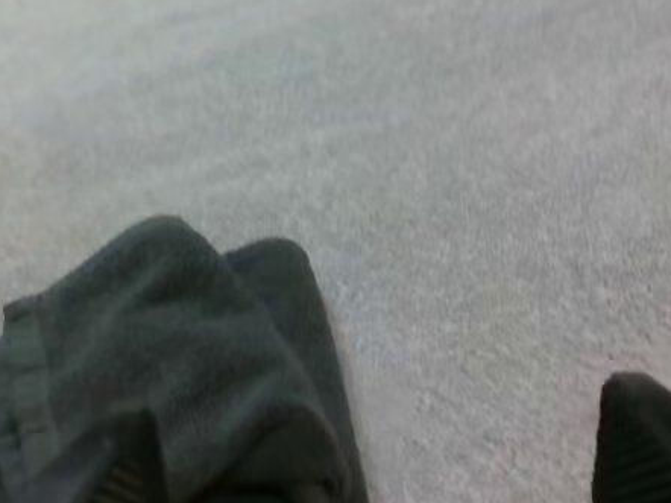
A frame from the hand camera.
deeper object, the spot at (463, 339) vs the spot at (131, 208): The spot at (131, 208).
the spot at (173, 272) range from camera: 0.361 m.
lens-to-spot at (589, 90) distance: 0.455 m.
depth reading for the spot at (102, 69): 0.529 m.
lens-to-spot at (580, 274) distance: 0.384 m.
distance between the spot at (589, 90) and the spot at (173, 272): 0.227 m.
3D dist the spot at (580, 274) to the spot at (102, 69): 0.299 m.
